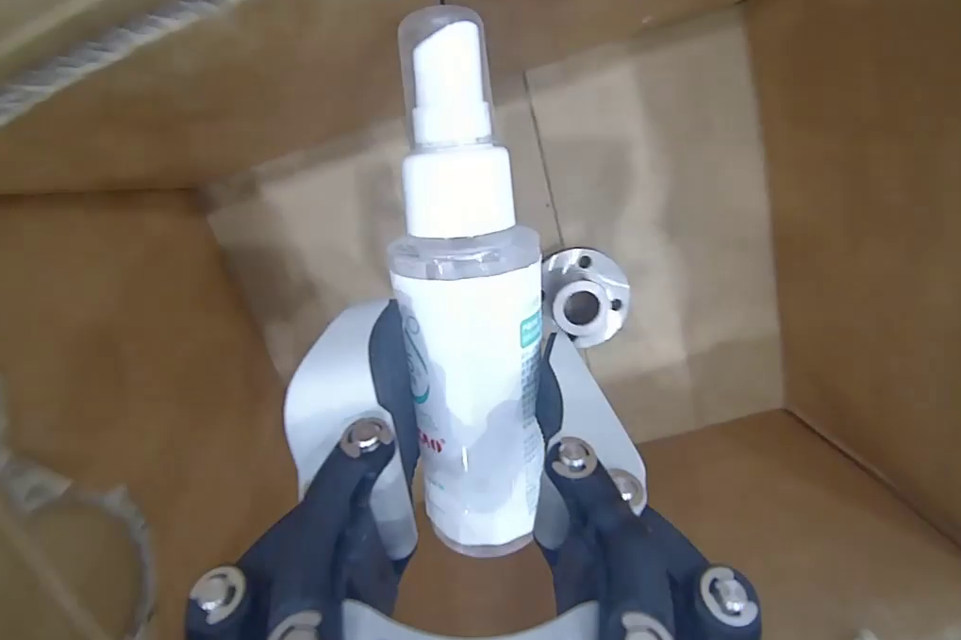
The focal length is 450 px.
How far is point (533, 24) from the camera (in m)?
0.144
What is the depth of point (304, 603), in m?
0.063
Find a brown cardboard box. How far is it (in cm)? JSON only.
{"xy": [836, 181], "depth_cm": 18.3}
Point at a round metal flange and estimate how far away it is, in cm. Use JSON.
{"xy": [586, 288], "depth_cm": 22.7}
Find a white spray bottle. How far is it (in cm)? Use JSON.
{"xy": [464, 268], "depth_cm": 10.1}
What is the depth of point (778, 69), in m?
0.195
